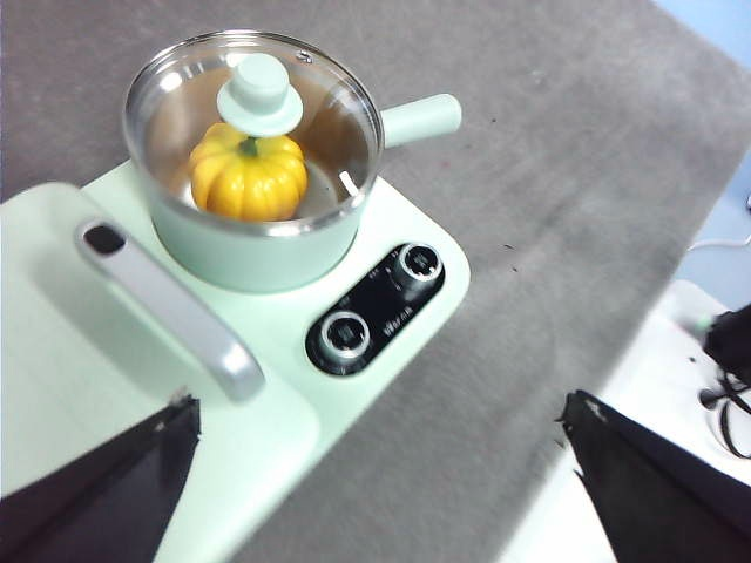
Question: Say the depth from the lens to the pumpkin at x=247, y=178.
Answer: 35.5 cm.

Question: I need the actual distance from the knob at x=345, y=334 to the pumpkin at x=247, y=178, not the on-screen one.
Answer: 12.3 cm.

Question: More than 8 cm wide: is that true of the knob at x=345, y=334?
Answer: No.

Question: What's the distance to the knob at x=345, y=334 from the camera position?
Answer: 35.9 cm.

